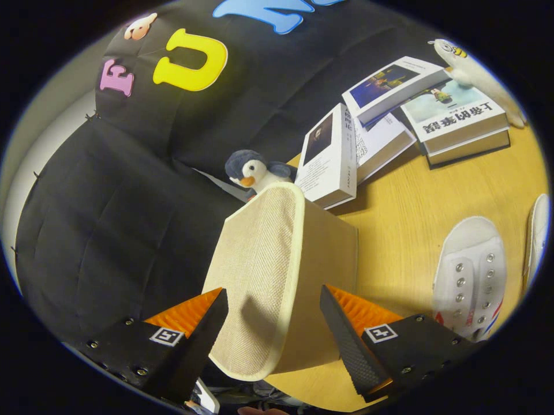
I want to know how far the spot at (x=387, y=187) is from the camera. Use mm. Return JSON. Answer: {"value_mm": 283}
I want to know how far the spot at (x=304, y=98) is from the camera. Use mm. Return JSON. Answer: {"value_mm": 532}
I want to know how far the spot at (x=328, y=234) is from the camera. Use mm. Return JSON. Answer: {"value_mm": 219}
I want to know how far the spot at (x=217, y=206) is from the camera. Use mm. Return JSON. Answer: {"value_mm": 1024}
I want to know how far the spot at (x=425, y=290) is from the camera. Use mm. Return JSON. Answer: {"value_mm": 148}
